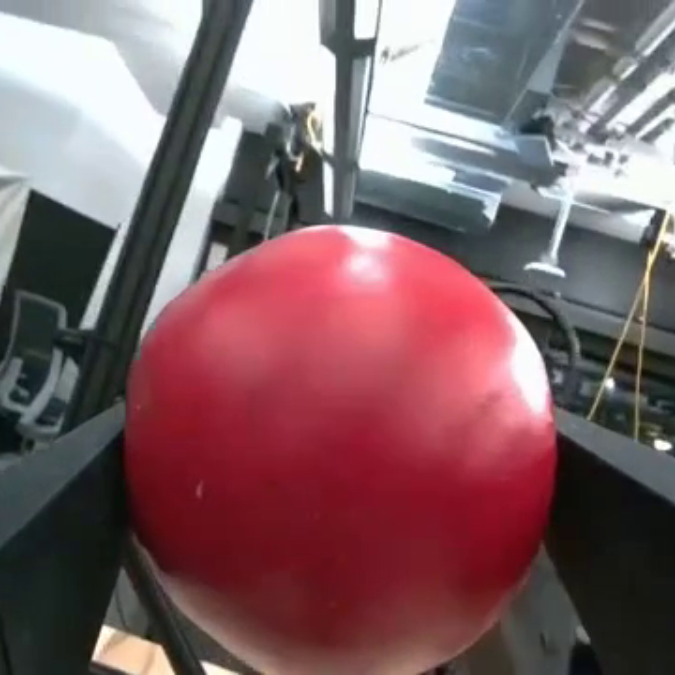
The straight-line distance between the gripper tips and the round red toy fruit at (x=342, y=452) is 1.5in.
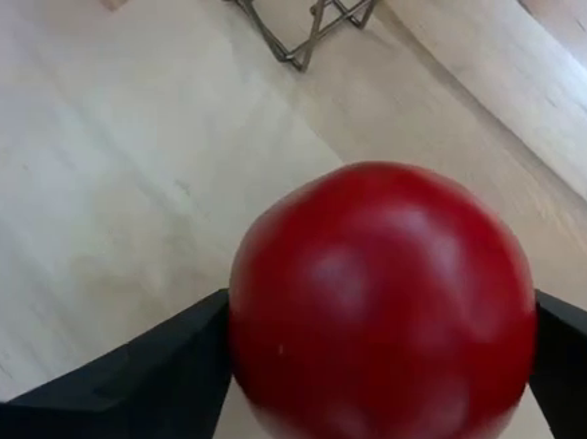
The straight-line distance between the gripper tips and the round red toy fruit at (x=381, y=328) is 1.4in.
